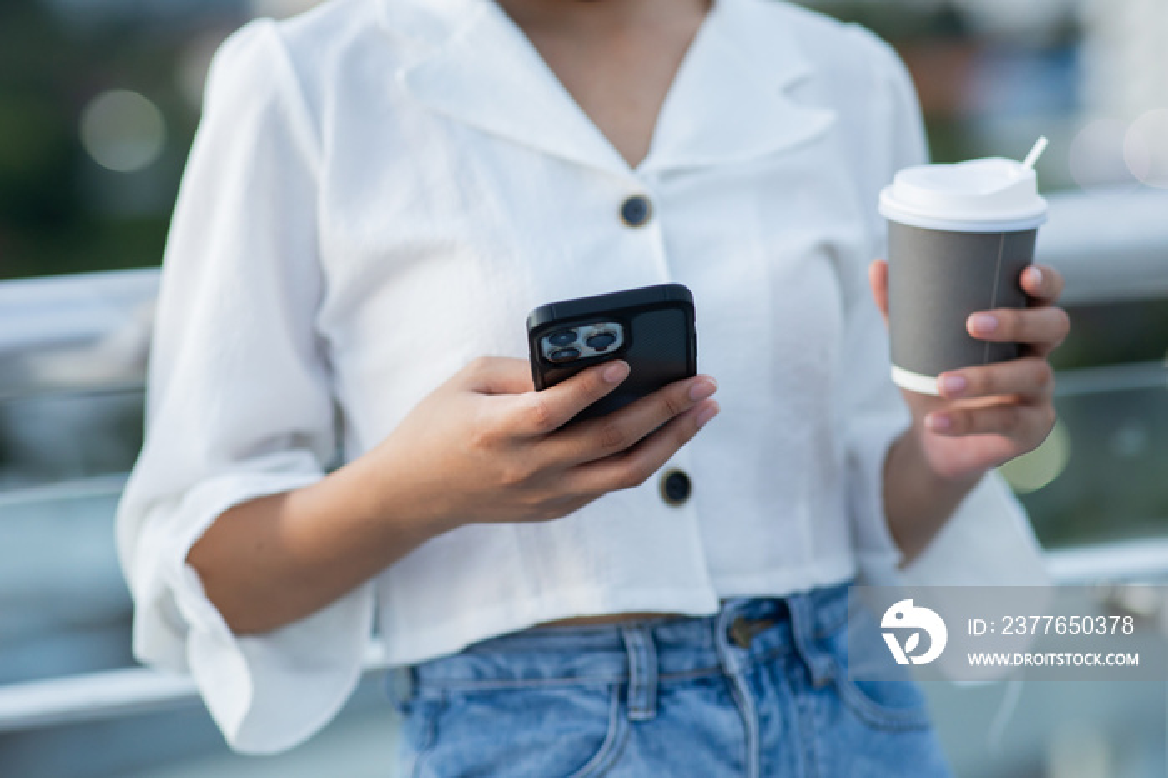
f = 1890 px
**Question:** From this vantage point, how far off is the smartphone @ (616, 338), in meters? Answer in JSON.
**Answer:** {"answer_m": 0.917}

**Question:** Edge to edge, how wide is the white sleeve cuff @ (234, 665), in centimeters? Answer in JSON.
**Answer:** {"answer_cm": 15.9}

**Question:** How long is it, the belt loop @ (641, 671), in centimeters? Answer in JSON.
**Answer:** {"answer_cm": 5.2}

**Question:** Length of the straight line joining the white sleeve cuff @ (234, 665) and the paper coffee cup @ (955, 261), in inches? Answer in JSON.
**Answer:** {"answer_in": 18.5}

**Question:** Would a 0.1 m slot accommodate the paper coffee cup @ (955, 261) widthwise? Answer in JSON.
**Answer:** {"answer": true}

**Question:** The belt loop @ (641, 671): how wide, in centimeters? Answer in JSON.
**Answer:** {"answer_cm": 1.5}

